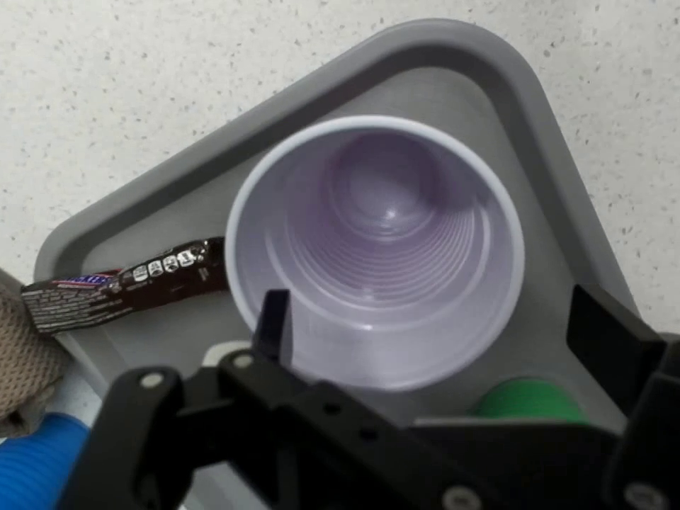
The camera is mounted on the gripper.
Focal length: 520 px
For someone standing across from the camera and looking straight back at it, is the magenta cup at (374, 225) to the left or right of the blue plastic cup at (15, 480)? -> left
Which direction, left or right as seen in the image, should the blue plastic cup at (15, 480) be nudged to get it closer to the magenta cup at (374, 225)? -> right
